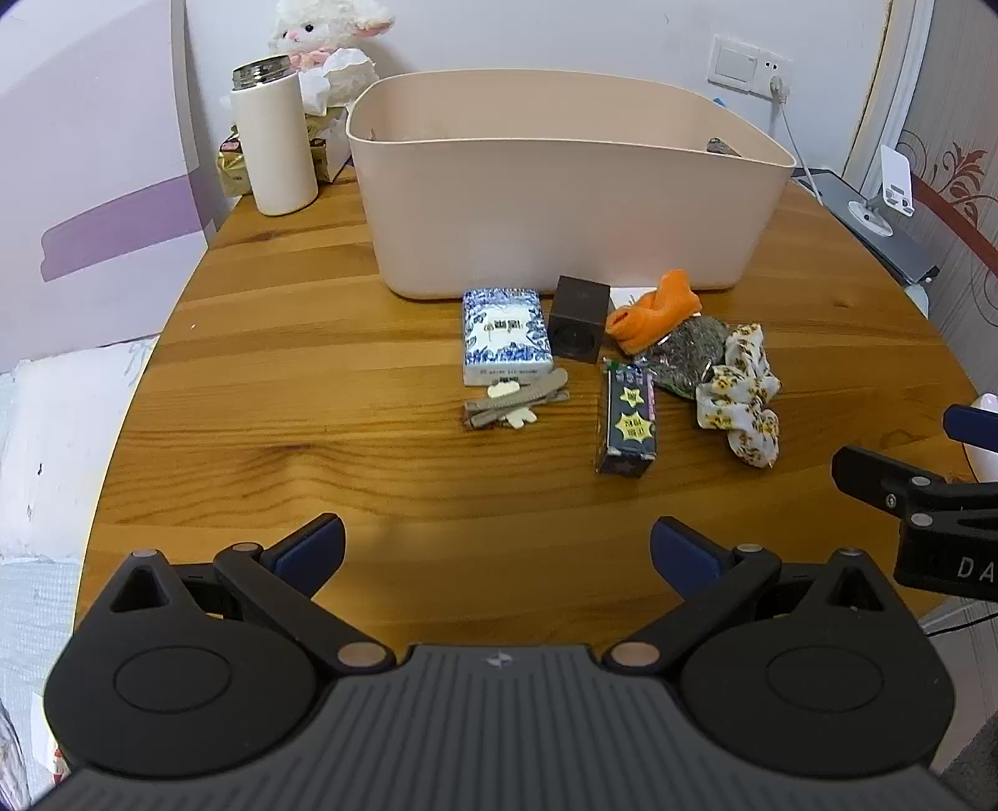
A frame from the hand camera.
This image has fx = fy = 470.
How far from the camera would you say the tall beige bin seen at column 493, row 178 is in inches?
8.8
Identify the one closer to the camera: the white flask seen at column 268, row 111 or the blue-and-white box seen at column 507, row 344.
blue-and-white box
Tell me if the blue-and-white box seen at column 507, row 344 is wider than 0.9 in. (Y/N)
Y
